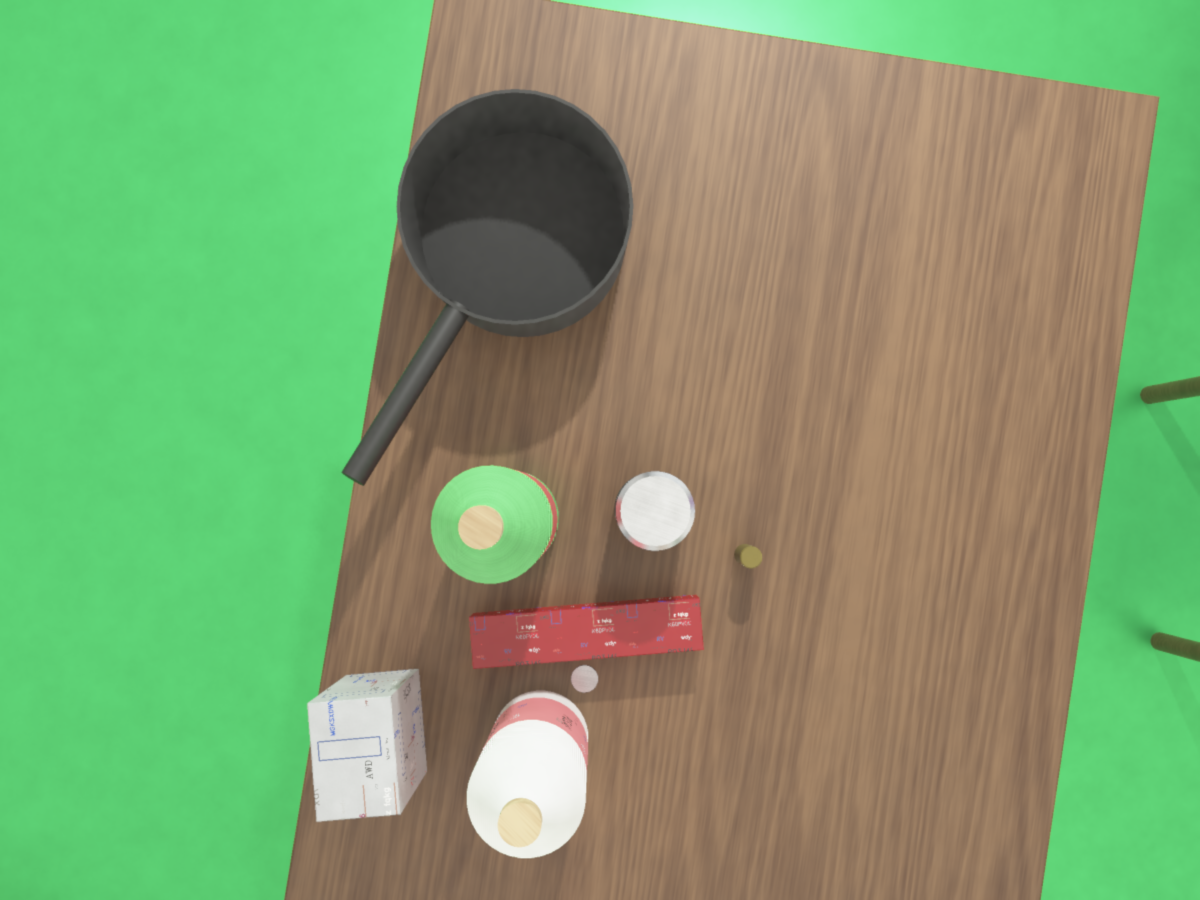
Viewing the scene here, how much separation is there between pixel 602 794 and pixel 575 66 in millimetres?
676

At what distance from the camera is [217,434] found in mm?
2013

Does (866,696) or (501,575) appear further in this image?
(866,696)

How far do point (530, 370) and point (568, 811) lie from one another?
43.0cm

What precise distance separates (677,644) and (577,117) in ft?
1.54

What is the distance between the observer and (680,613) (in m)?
1.16

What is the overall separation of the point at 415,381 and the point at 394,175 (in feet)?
3.38

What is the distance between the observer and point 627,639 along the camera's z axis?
1.16 m

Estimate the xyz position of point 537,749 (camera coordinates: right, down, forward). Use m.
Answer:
(-0.046, 0.220, 0.955)

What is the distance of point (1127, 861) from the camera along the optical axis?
1.99m

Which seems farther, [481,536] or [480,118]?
[480,118]

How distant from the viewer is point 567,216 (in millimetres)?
1208

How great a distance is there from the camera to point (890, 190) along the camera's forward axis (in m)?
1.21

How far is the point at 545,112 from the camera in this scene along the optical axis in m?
1.14

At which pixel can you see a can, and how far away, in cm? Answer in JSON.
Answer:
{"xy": [654, 510], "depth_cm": 108.1}

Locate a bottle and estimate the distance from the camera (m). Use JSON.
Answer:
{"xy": [493, 523], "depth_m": 0.892}

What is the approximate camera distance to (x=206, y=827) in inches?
78.49

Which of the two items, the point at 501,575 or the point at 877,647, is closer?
the point at 501,575

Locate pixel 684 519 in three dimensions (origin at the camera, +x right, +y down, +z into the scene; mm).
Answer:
(70, 58, 1081)
